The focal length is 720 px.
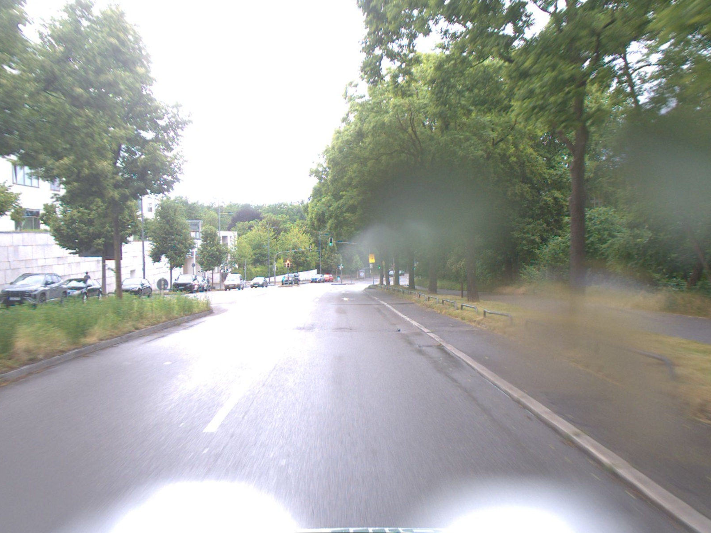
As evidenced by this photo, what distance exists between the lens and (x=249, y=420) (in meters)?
7.32

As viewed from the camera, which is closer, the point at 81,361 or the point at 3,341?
the point at 3,341

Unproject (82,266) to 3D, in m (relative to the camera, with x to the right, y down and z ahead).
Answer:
(-22.82, -0.02, 59.90)

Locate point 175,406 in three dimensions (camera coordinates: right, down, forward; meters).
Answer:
(-2.01, 1.50, 8.02)

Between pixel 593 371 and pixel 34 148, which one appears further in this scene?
pixel 34 148

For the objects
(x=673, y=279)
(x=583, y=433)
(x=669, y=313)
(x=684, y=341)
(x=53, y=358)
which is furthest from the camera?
(x=673, y=279)

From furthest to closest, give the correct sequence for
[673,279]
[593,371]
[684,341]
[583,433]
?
1. [673,279]
2. [684,341]
3. [593,371]
4. [583,433]

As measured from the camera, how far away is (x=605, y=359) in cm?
1032

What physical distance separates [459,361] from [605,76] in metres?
5.07

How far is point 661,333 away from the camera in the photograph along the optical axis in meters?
15.2

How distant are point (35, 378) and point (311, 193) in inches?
1555

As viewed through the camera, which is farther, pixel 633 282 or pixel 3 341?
pixel 633 282

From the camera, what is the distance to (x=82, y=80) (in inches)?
445

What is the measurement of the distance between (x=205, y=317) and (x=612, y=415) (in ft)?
58.9

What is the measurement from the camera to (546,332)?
13757 mm

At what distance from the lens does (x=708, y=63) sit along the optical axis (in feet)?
17.7

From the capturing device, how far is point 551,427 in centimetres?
704

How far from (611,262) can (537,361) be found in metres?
16.2

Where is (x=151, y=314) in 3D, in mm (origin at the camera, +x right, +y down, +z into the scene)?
(-5271, 1186, 18488)

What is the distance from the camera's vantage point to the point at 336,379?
32.9ft

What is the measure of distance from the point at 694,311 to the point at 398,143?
1157cm

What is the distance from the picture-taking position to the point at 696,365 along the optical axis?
932 centimetres

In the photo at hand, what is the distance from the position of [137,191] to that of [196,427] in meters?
12.3
